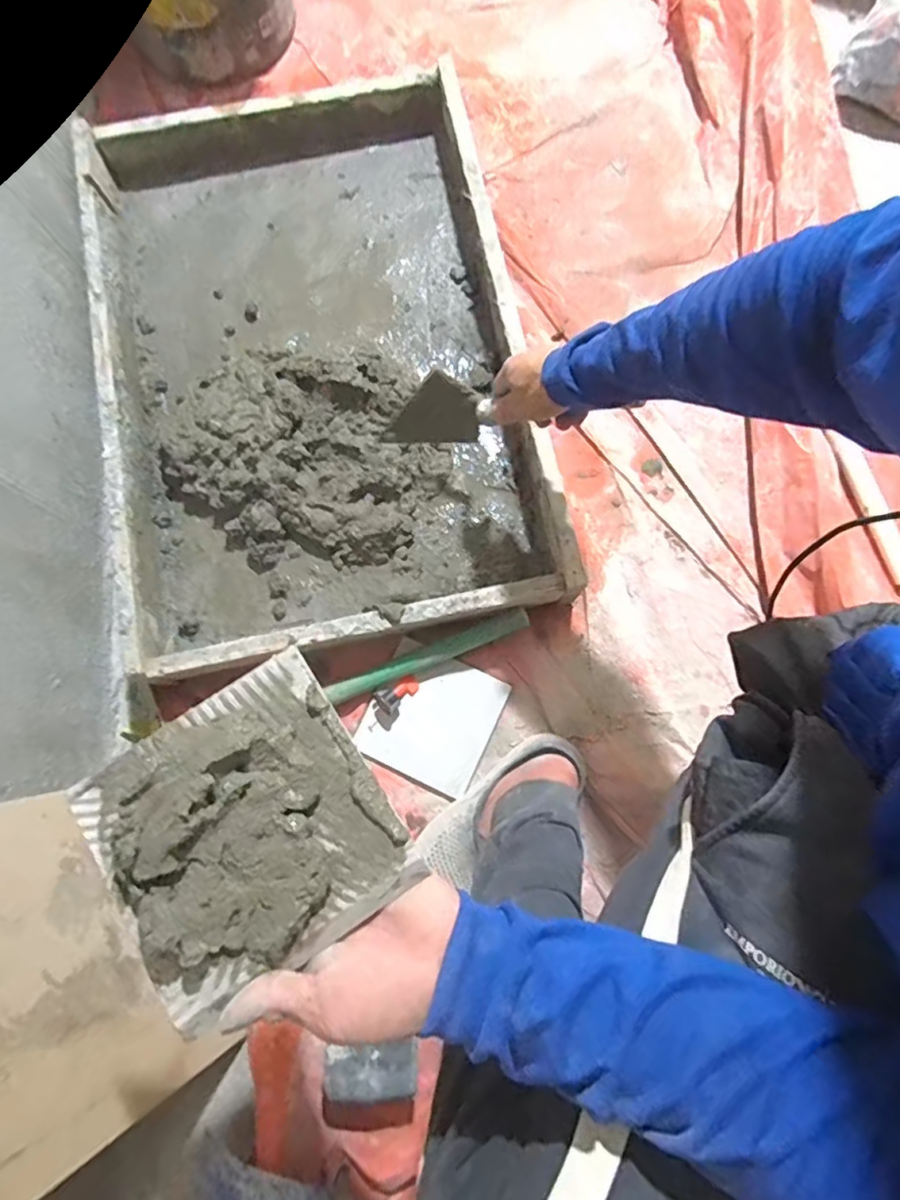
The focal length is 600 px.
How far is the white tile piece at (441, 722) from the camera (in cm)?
71.4
